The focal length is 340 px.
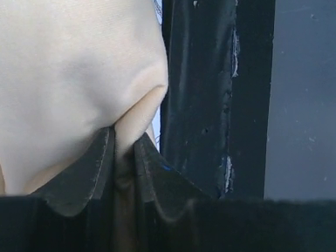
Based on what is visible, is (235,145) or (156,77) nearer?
(156,77)

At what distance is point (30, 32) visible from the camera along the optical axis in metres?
0.111

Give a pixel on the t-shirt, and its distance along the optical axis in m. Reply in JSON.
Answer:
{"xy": [30, 24], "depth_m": 0.110}

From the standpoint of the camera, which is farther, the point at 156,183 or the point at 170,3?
the point at 170,3

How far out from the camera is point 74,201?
0.245ft

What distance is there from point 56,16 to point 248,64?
196mm

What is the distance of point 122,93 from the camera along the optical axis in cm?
12.7

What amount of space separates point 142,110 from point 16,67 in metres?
0.050

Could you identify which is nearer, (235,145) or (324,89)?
(235,145)

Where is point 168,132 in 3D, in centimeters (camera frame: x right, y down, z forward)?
(-0.1, 0.4, 22.7)

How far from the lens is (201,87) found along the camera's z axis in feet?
0.801

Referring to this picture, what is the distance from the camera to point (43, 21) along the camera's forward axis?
11.0 cm

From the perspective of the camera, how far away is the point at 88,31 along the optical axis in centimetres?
11.5

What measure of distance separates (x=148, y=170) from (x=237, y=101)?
18.6 centimetres

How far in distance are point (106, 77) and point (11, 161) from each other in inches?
2.08

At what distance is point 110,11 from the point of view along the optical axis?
117 mm

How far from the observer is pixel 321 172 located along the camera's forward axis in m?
0.408

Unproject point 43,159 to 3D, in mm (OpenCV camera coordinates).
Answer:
(-49, 13, 132)
